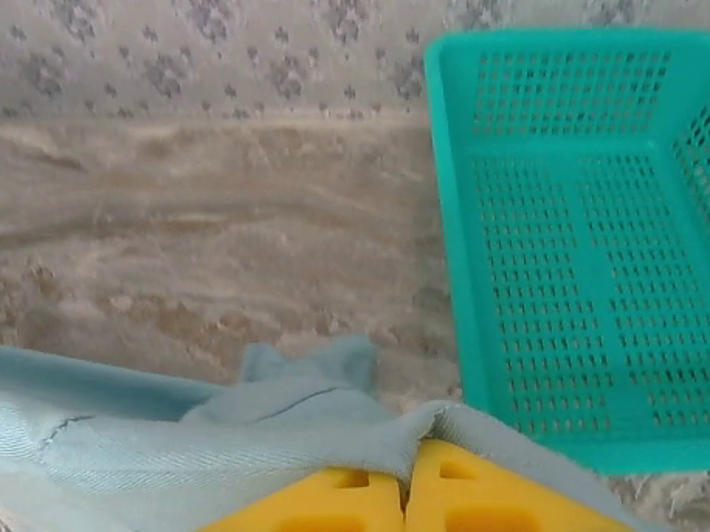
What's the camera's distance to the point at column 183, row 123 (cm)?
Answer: 58.8 centimetres
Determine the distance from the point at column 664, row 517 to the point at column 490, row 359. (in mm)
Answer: 151 millimetres
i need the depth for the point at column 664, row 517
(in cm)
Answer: 38.2 centimetres
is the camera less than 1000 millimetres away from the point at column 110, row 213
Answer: Yes
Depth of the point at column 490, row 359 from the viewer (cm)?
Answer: 44.3 centimetres
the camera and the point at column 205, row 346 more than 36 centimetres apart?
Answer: Yes
